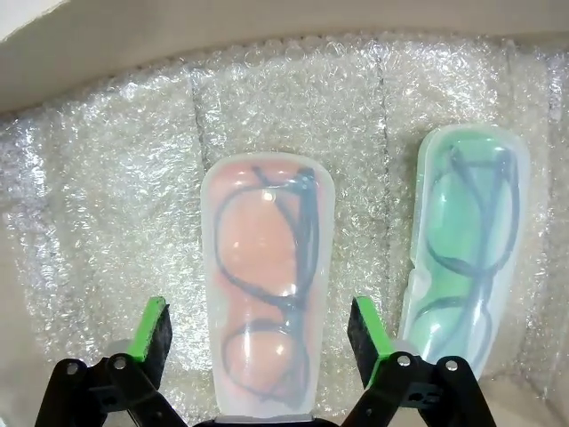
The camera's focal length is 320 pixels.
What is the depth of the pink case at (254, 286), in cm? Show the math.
Actual span ≈ 6.8 cm
Opposite edges: (205, 288), (327, 284)
Span in the image = √((327 − 205)² + (288 − 284)²) = 122 px
Depth = focal length × actual span ÷ span in the image = 320 × 6.8 ÷ 122 = 17.8 cm
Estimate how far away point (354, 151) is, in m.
0.155
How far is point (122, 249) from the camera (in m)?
0.173
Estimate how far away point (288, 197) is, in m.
0.156
